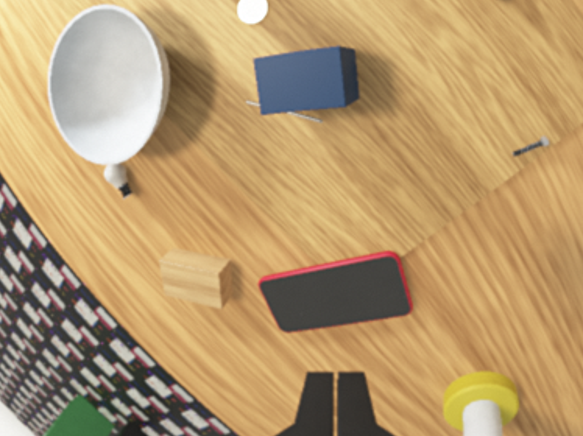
how far do I still have to push forward to be even with the phone
I need it in millimetres. Format: JSON Answer: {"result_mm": 243}
To center the gripper on the block near x=306, y=80, go left or right? Format: JSON Answer: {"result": "left"}
Determine the axial distance between the fingertips and the driver bit. I need it in millimetres. Format: JSON Answer: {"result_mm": 246}
Which way must you shift to be aligned with the bolt near x=532, y=147: left or right? Format: JSON Answer: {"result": "right"}
What's the left/right, up/down, in/out move that gets the jaws onto the coin? I need it in millimetres. Format: JSON Count right and up and forward as positive. Answer: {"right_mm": -67, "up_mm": 151, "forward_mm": 247}
In order to align with the block near x=197, y=277, should the arm translate left or right? Format: JSON Answer: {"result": "left"}
